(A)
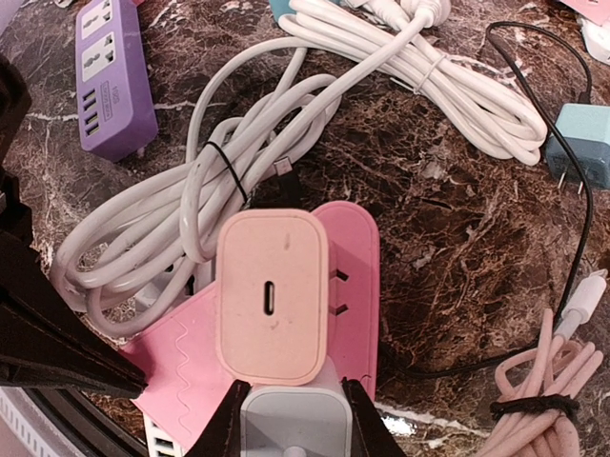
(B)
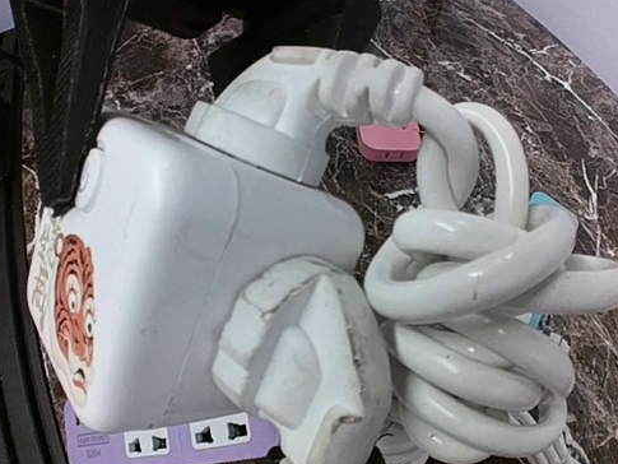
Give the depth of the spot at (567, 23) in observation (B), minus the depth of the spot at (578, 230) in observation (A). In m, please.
0.379 m
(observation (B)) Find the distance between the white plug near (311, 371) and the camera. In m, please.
0.076 m
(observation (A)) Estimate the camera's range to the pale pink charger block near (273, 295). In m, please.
0.075 m
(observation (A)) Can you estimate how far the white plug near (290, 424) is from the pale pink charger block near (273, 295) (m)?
0.032 m
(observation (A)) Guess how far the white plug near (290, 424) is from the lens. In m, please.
0.068 m
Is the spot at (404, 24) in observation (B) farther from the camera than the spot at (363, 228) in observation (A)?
yes
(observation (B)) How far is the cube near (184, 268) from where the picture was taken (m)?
0.067 m
